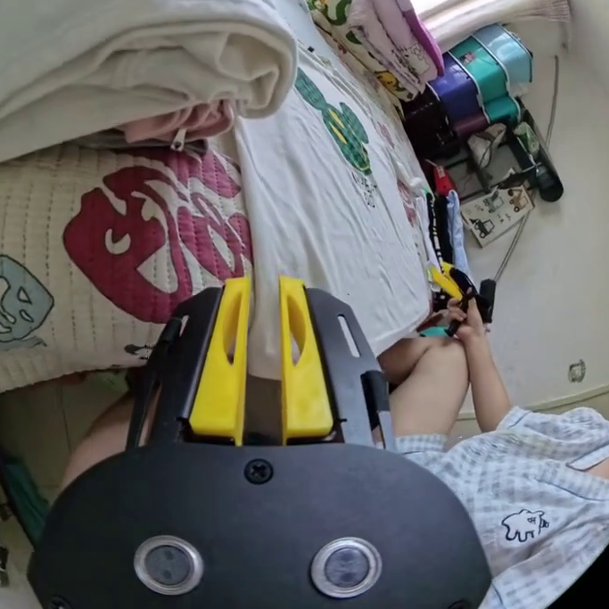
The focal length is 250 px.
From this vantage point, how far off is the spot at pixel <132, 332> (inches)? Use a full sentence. Along the camera's viewing axis, the spot at pixel <132, 332> is 5.9 inches out.
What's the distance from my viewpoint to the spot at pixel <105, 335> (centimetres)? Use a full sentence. Relative to the camera, the spot at pixel <105, 335> sits at a depth of 13.5 centimetres.
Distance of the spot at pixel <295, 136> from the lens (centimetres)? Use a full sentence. The spot at pixel <295, 136> is at a depth of 30.2 centimetres.
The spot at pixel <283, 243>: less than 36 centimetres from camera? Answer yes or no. Yes
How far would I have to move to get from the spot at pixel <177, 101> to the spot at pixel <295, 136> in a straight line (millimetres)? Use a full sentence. In the real scene, the spot at pixel <177, 101> and the spot at pixel <295, 136> are separated by 250 millimetres, point to point.
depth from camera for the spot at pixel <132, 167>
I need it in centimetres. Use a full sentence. The range from the camera to the spot at pixel <132, 167> is 13.6 centimetres.
